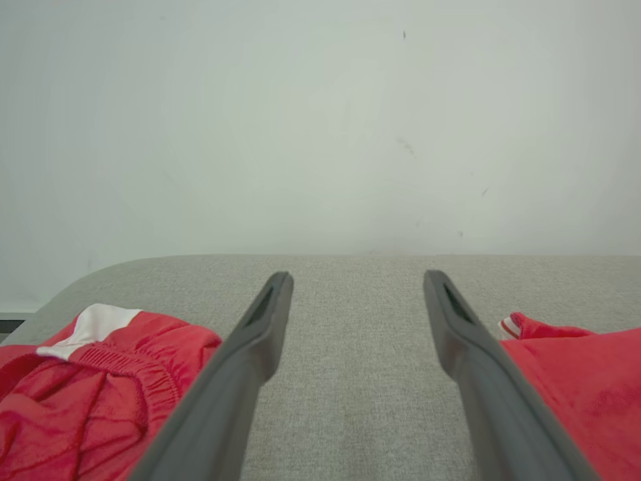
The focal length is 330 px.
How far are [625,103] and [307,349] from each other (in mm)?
667

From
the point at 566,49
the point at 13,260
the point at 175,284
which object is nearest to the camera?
the point at 175,284

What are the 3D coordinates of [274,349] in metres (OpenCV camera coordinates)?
(-0.012, 0.028, 0.086)

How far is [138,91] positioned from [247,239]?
0.30 meters

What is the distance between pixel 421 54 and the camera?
19.30 inches

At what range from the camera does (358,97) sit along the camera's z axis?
0.52 meters

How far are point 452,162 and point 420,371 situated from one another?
445mm

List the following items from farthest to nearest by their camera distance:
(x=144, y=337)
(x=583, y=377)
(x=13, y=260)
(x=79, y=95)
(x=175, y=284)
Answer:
1. (x=13, y=260)
2. (x=79, y=95)
3. (x=175, y=284)
4. (x=144, y=337)
5. (x=583, y=377)

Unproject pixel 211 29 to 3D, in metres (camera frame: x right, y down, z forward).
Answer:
(-0.163, -0.315, 0.492)

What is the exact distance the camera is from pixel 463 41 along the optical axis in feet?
1.57

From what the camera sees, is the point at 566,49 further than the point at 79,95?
No

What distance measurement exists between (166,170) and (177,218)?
0.308ft

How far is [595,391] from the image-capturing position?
14.9cm

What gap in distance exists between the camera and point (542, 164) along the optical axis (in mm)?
559

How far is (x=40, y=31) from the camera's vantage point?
50.3 cm

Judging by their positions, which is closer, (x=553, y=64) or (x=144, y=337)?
(x=144, y=337)

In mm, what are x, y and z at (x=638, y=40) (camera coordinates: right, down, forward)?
(508, -321, 457)

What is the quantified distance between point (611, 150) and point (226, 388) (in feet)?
2.45

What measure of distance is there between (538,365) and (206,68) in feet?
1.85

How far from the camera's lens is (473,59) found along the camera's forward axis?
0.49 meters

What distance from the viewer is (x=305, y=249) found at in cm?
66.1

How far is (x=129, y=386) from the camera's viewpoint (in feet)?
0.64

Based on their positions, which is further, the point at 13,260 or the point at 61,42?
the point at 13,260
